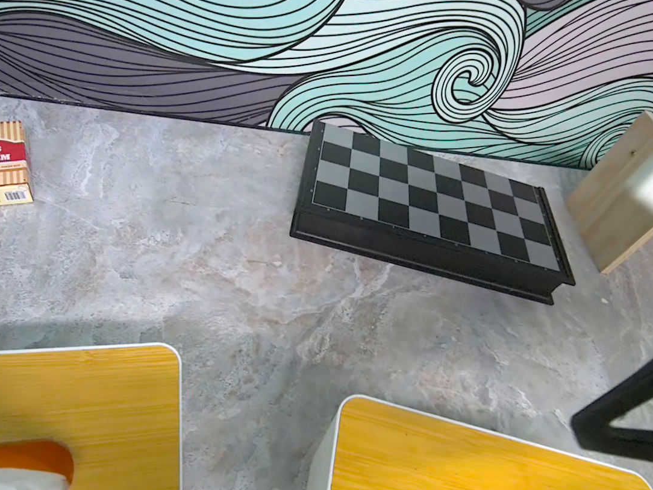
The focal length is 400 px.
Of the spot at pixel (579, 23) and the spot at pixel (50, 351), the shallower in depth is the spot at pixel (50, 351).
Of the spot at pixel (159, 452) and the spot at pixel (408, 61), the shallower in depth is the spot at pixel (159, 452).
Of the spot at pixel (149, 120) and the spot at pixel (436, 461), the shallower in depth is the spot at pixel (436, 461).
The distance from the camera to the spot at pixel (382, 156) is 0.505 m.
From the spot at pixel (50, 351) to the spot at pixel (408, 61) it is 0.514 m.
